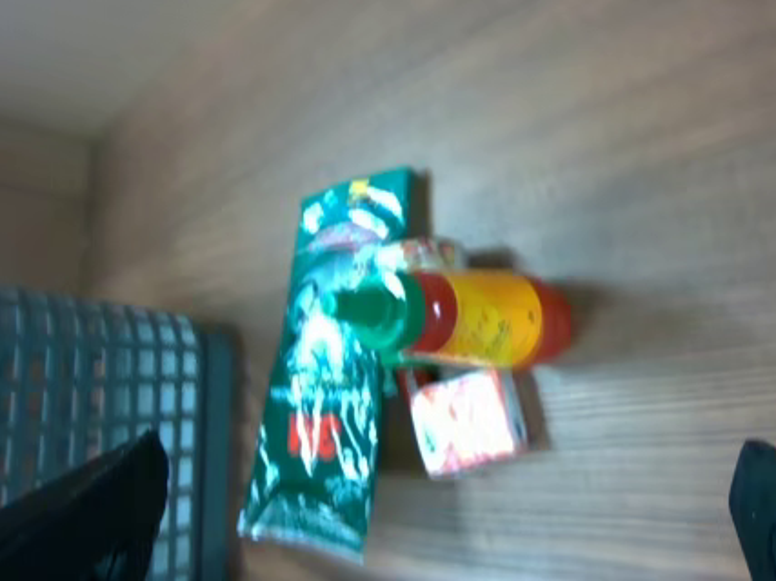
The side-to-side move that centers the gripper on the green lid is 34 mm left.
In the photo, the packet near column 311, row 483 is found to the left of the gripper.
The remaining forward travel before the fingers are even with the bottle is 189 mm.
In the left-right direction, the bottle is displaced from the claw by 8 mm right.
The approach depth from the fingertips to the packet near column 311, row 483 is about 255 mm.
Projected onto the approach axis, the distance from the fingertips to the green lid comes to 168 mm.
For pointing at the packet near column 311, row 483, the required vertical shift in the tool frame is down.
